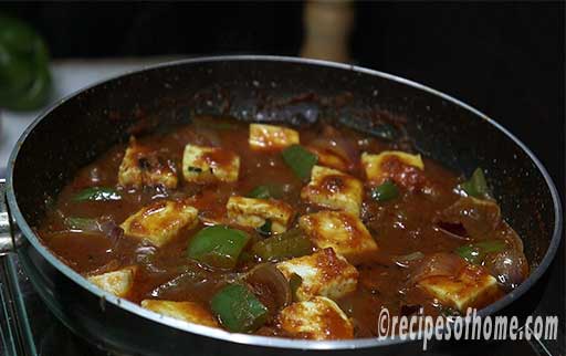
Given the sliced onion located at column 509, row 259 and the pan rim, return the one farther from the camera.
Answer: sliced onion
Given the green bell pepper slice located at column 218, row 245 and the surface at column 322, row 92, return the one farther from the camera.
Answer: surface at column 322, row 92
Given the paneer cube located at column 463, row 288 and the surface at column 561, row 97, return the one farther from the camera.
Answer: surface at column 561, row 97
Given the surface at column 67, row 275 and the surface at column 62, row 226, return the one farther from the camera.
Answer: surface at column 62, row 226
